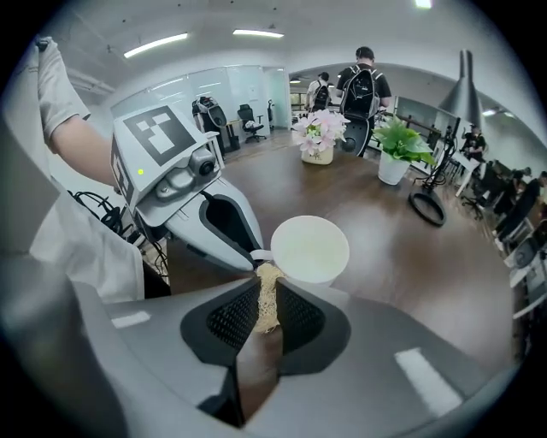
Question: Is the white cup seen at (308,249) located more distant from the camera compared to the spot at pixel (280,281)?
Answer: Yes.

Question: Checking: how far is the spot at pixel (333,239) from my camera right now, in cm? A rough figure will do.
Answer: It's roughly 13 cm from the lens.

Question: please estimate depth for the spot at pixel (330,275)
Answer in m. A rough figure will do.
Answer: About 0.10 m.

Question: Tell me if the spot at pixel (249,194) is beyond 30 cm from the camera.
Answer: Yes.

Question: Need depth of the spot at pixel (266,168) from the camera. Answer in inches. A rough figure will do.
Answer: It's 19 in away.

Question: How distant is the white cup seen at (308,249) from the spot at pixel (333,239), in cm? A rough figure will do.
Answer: Straight line: 3 cm.

